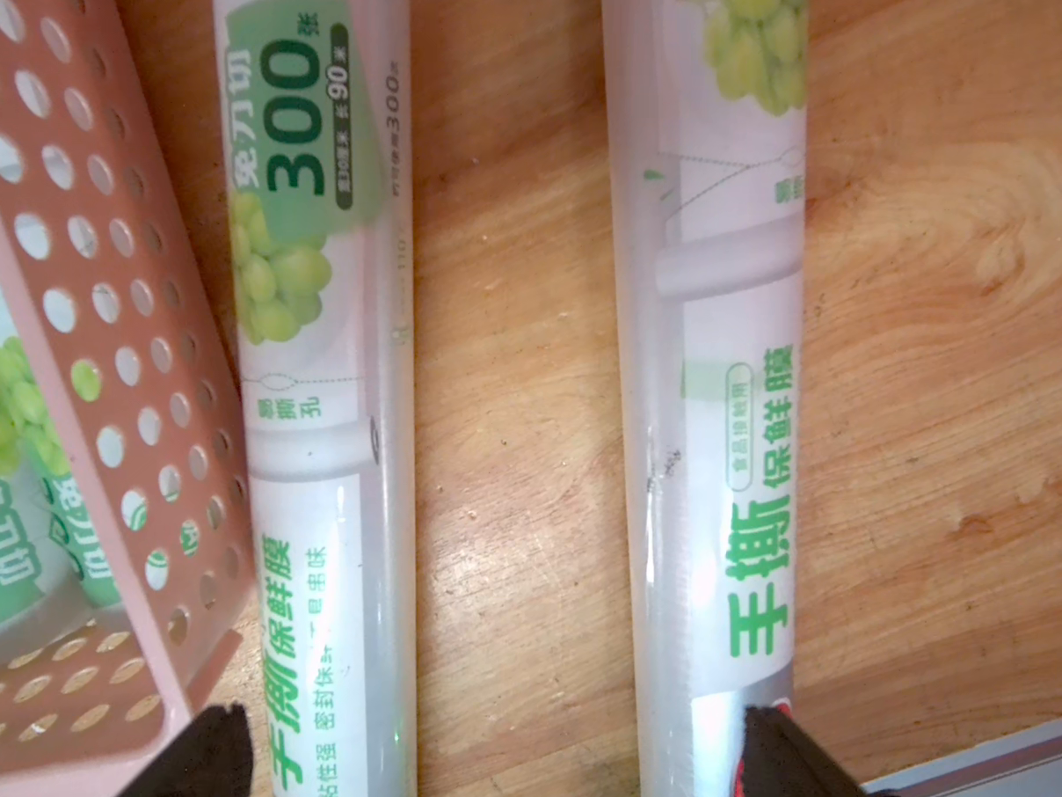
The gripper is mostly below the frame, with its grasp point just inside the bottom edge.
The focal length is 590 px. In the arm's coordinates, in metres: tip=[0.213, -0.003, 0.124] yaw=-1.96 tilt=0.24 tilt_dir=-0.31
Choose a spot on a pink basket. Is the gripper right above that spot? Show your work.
Pink basket: at (39, 734)
Spot straight below the gripper: (516, 485)
Error right in the picture ≈ -0.121 m
Error up in the picture ≈ -0.039 m
Picture right, in the arm's axes = (cos(yaw), sin(yaw)) = (cos(-1.96), sin(-1.96)) = (-0.379, -0.925)
Picture up, in the arm's axes = (-sin(yaw), cos(yaw)) = (0.925, -0.379)
Move = error right * picture right + error up * picture up = -0.121 * (-0.379, -0.925) + (-0.039) * (0.925, -0.379) = (0.010, 0.127) m
New position = tip + move = (0.213, -0.003) + (0.010, 0.127) = (0.223, 0.124) m
Length of the move = sqrt(0.010^2 + 0.127^2) = 0.127 m
Lined up (within 0.02 m)? 0.127 >= 0.02, so no
